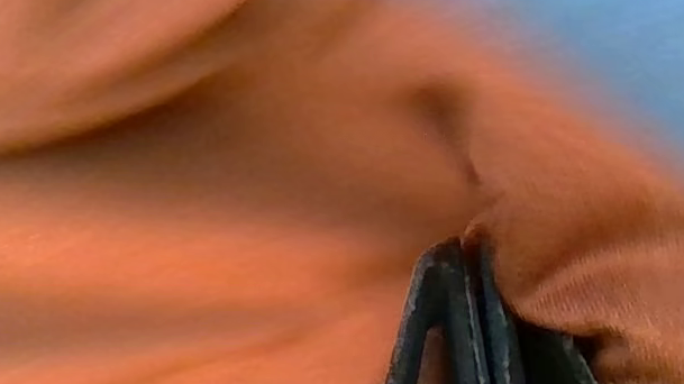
**Question:** What depth does the camera see the rust fabric at x=139, y=191 at, in meters? Digits only.
**Answer:** 0.138

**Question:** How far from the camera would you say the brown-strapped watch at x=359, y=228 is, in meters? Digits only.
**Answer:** can't see any brown-strapped watch

